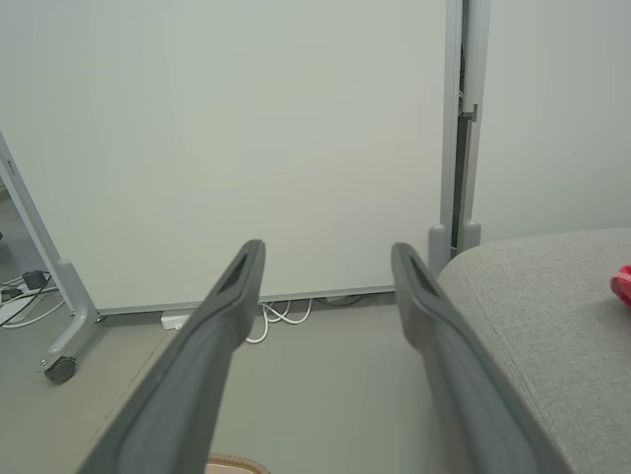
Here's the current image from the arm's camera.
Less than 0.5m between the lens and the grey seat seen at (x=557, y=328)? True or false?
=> true
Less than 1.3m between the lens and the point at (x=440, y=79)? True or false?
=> true
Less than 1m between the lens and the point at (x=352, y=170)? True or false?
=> true
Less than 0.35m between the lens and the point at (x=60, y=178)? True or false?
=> false
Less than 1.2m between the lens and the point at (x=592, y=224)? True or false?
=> true
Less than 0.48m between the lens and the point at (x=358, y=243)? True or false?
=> false
